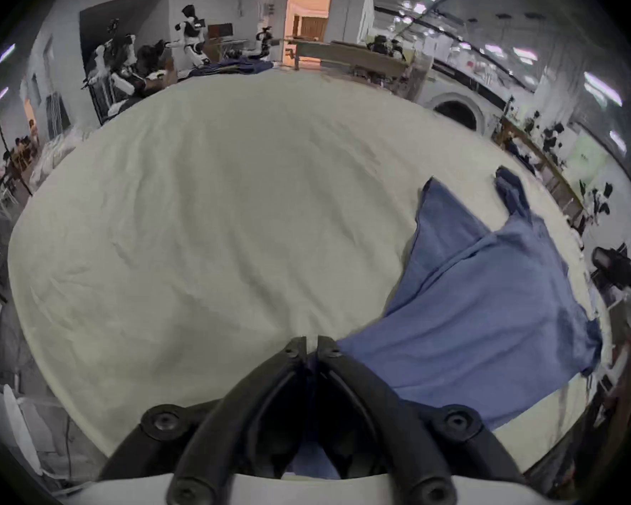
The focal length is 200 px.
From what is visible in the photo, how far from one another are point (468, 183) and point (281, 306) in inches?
14.59

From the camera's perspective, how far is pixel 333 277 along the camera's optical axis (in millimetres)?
151

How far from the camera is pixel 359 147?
0.26 meters

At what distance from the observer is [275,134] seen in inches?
9.95

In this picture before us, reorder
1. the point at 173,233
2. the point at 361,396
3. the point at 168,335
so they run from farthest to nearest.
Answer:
the point at 173,233, the point at 168,335, the point at 361,396

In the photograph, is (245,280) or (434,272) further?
(434,272)

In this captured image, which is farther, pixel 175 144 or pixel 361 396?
pixel 175 144

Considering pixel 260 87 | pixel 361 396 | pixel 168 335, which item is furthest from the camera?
pixel 260 87

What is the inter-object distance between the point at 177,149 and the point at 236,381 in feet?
0.94

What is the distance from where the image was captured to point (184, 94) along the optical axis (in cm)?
35.8

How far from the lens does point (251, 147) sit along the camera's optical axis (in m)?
0.23

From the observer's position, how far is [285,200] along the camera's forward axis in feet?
0.60

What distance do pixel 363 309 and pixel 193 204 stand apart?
0.18m

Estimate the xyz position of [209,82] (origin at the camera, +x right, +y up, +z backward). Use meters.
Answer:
(-0.330, 0.535, -0.429)

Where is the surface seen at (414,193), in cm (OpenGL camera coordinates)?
(12.3, 7.3, -22.6)

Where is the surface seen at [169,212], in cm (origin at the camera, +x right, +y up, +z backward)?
(-13.9, 3.8, -15.8)

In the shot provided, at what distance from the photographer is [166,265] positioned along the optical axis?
0.433ft

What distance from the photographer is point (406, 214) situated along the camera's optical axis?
0.20 m

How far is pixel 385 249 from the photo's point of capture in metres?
0.17

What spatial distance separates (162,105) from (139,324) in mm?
533

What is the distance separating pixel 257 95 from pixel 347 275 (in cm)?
45.1

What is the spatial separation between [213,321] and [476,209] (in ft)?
1.17

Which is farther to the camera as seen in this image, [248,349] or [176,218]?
[176,218]
